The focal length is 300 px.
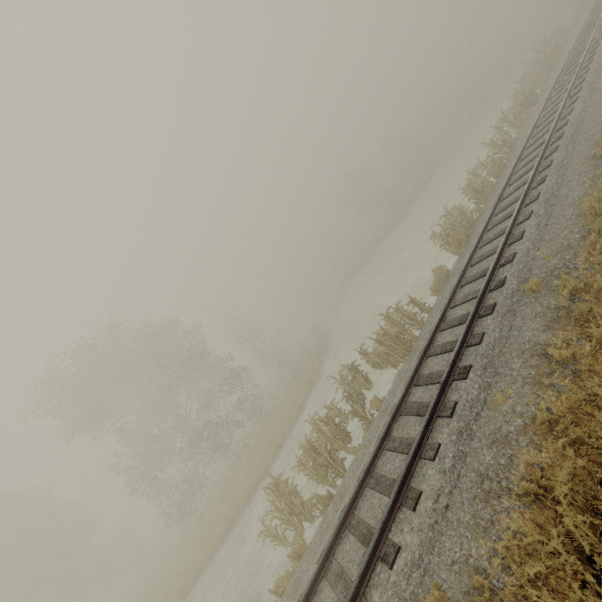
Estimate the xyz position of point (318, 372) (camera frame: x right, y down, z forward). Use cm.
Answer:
(145, 600, 2508)

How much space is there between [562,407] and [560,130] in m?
12.6

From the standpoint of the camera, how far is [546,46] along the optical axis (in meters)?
23.1

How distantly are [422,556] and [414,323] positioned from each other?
869 centimetres

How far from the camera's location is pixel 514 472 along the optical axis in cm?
475

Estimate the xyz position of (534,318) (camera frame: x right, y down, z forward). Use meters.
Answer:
(5.03, 0.37, 6.48)

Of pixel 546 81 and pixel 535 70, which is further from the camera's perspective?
pixel 535 70

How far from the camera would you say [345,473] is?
9969mm

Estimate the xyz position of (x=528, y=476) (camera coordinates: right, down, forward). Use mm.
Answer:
(3470, 2680, 4598)

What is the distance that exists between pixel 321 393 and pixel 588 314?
16378 mm

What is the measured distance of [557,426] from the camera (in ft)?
15.8

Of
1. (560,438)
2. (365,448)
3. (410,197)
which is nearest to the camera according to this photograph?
(560,438)

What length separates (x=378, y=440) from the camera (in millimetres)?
7895

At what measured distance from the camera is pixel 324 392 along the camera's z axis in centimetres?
1975

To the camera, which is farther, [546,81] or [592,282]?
[546,81]

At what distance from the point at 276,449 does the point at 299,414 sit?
2.72m

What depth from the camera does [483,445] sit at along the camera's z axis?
18.0 feet

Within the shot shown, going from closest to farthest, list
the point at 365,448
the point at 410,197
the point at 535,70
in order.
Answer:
the point at 365,448
the point at 535,70
the point at 410,197

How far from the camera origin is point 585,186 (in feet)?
26.1

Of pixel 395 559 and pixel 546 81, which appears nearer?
pixel 395 559

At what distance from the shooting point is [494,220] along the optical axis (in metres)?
11.7
